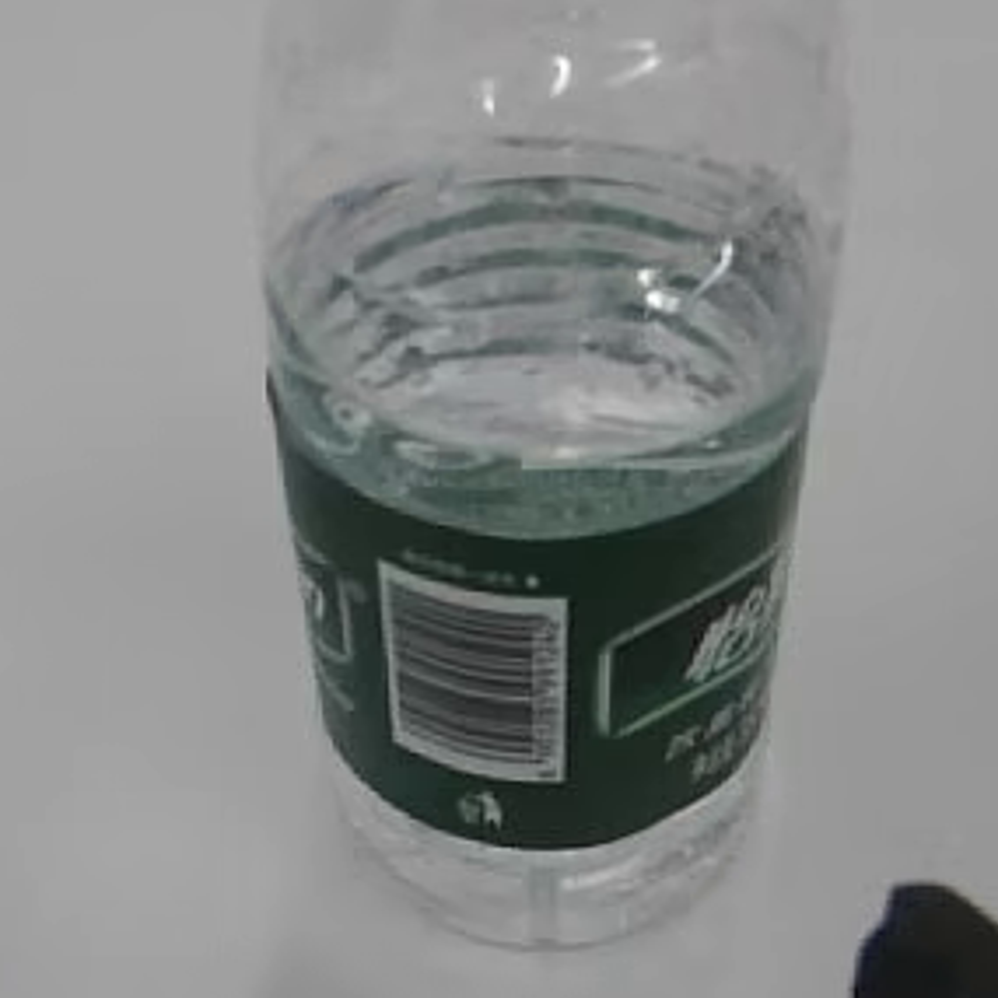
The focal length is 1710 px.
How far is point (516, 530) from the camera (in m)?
0.172
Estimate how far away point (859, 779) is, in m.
0.247
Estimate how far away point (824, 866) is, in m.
0.236
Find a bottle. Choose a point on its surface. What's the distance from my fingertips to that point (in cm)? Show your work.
Where the fingertips would meet: at (401, 952), depth ≈ 12.1 cm
Bottle: at (551, 446), depth ≈ 16.7 cm
Forward = object depth − fingertip depth = 16.7 − 12.1 = 4.6 cm
Right of the fingertips ≈ 1.4 cm
Down from the fingertips ≈ -4.0 cm
Distance = √(forward² + right² + down²) = √(4.6² + 1.4² + (-4.0)²) = 6.3 cm
